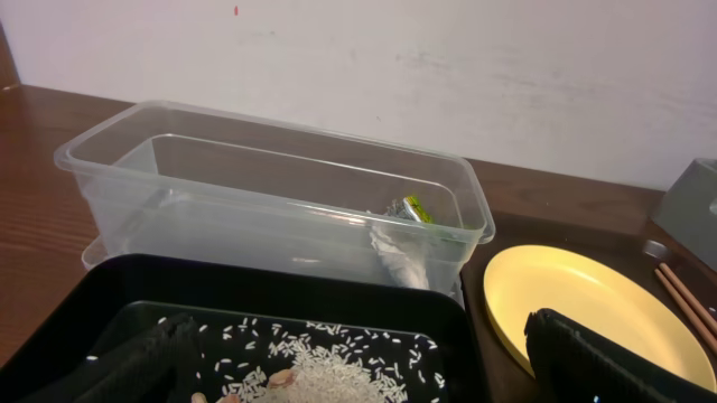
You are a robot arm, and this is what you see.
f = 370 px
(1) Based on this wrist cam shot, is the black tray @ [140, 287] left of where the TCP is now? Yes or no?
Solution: Yes
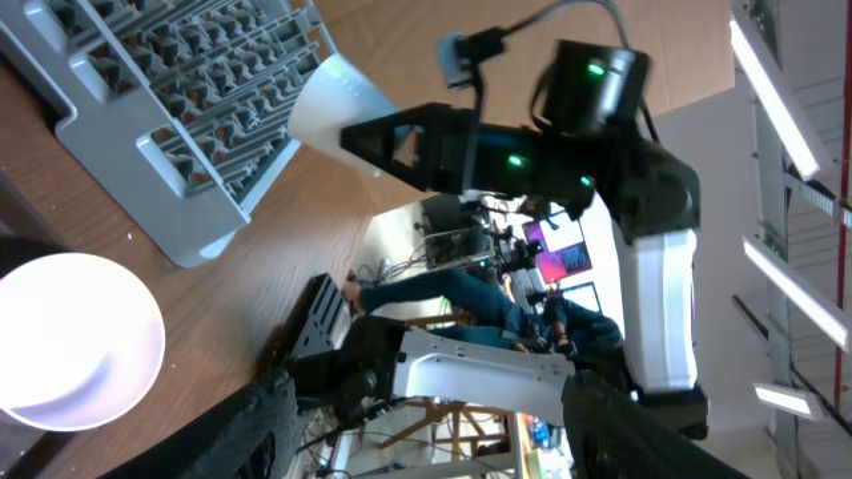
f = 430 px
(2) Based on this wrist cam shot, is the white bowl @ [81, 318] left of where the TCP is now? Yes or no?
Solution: Yes
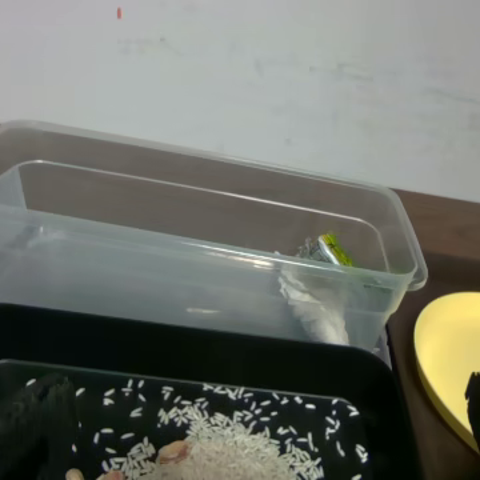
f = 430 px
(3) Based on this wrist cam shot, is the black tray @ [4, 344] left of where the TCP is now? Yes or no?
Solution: Yes
